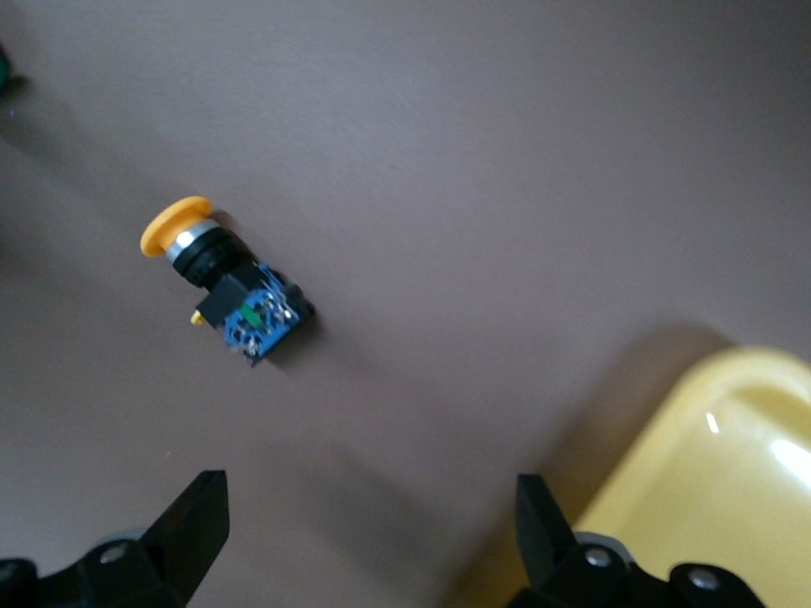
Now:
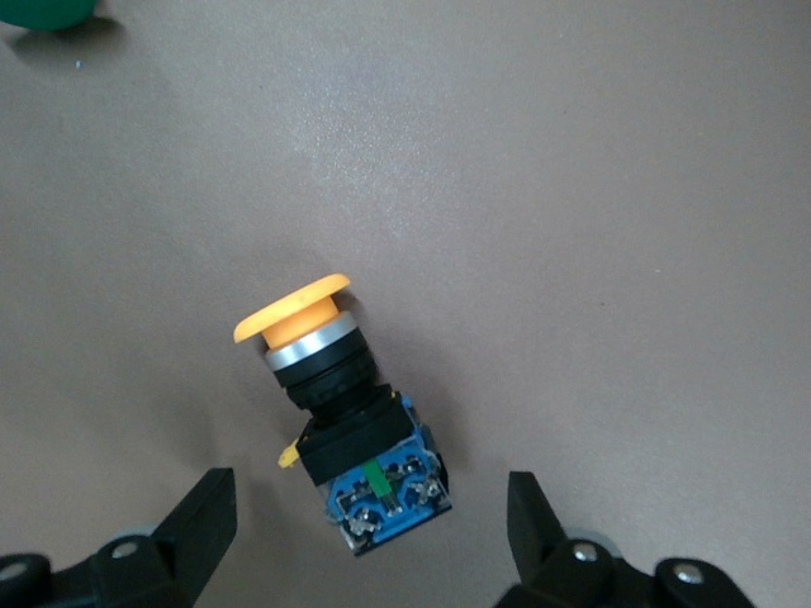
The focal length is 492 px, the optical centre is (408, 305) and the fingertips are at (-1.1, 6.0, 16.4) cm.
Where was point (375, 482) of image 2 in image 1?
[250, 317]
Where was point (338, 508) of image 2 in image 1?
[234, 340]
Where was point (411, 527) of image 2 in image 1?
[279, 341]
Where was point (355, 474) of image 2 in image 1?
[236, 315]
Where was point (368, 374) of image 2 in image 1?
[229, 253]
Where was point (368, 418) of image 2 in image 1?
[232, 278]
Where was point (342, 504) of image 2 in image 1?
[236, 337]
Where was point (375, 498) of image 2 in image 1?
[253, 328]
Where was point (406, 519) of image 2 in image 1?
[274, 337]
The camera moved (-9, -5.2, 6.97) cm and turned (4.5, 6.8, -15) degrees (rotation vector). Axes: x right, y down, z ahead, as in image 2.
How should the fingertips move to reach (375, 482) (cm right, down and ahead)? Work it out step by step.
In image 1: (250, 317)
Lens distortion: small
Without the rotation = (250, 317) rotated by (-4.5, -6.8, 15) degrees = (180, 306)
Disparity in x = 180 - 375 = -195 px
Pixels from centre = 180 - 408 = -228 px
Depth = (focal length * move right - pixels from centre * move ahead) / disparity = (492 * (-9) - (-228) * 6.97) / (-195) = (-4428 - (-1589.16)) / (-195) = -2838.84 / (-195) = 14.6 cm
Right of the camera = (x - centre x) * depth / focal length = (375 - 408) * 14.6 / 492 = -1.0 cm
Down from the camera = (y - centre y) * depth / focal length = (482 - 305) * 14.6 / 492 = 5.3 cm
Offset = (right, down, depth) - fingertips = (-1.0, 5.3, 14.6) - (-1.1, 6.0, 16.4) = (0.1, -0.7, -1.8) cm
If I closed now, would that point be between the fingertips? yes
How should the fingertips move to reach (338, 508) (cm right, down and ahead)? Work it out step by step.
In image 1: (234, 340)
Lens distortion: small
Without the rotation = (234, 340) rotated by (-4.5, -6.8, 15) degrees = (156, 325)
Disparity in y = 325 - 508 = -183 px
Pixels from centre = 325 - 305 = 20 px
Depth = (focal length * move down - pixels from centre * move ahead) / disparity = (492 * (-5.2) - 20 * 6.97) / (-183) = (-2558.4 - 139.4) / (-183) = -2697.8 / (-183) = 14.7 cm
Right of the camera = (x - centre x) * depth / focal length = (338 - 408) * 14.7 / 492 = -2.1 cm
Down from the camera = (y - centre y) * depth / focal length = (508 - 305) * 14.7 / 492 = 6.1 cm
Offset = (right, down, depth) - fingertips = (-2.1, 6.1, 14.7) - (-1.1, 6.0, 16.4) = (-1.0, 0.1, -1.7) cm
If I closed now, would that point be between the fingertips? yes
